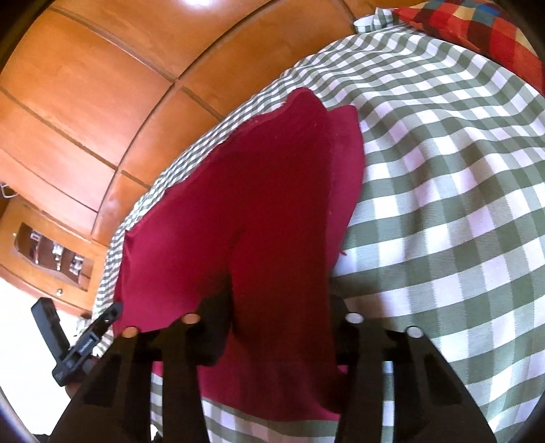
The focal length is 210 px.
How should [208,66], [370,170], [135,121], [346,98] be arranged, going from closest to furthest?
1. [370,170]
2. [346,98]
3. [208,66]
4. [135,121]

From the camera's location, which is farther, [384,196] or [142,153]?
[142,153]

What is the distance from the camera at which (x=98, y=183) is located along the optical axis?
0.58 meters

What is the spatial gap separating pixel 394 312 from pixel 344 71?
0.863ft

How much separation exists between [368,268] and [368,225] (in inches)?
1.03

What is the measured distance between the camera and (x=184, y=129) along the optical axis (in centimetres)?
46.8

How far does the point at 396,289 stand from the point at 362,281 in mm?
20

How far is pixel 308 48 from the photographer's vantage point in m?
0.31

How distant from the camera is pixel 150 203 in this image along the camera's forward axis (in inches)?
18.85

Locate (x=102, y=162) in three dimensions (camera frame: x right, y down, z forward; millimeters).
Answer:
(-579, -220, 511)

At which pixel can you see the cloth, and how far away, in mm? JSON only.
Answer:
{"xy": [259, 191], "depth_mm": 161}

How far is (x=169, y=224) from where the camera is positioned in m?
0.24

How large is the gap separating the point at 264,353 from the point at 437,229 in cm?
11.3

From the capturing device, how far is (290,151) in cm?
15.9

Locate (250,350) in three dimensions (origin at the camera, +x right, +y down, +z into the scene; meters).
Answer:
(-0.012, 0.065, 0.096)

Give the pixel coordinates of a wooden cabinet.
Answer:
(51, 252)

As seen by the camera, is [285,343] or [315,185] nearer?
[285,343]

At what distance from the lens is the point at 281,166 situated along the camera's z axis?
0.517 feet

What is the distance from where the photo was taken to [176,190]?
0.877 ft
